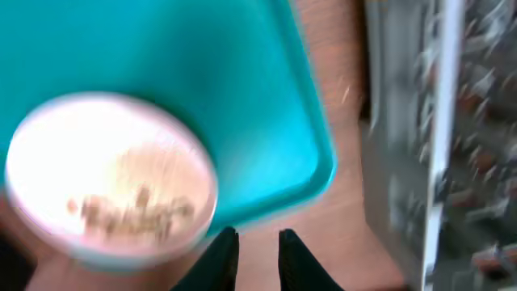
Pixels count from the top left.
Starting from the current fingertip position, how should the arm move in the gripper frame to reach the teal tray @ (x=205, y=56)? Left: 4.4 cm; up: 4.3 cm; forward: 15.6 cm.
How far would the fingers have to move in a straight line to touch the white bowl @ (x=90, y=124)? 21.0 cm.
